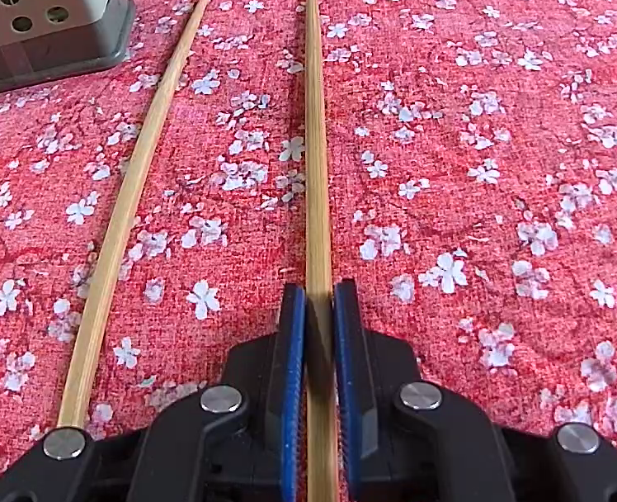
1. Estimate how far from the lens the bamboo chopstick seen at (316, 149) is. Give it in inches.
Around 6.4 in.
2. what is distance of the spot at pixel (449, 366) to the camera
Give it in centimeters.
I'd say 12.3 cm.
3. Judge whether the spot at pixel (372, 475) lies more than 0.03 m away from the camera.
yes
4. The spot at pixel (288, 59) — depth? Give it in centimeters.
Maybe 19.3 cm.
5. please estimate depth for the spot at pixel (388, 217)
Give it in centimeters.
Roughly 14.8 cm.
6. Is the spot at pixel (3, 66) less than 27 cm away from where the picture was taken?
yes
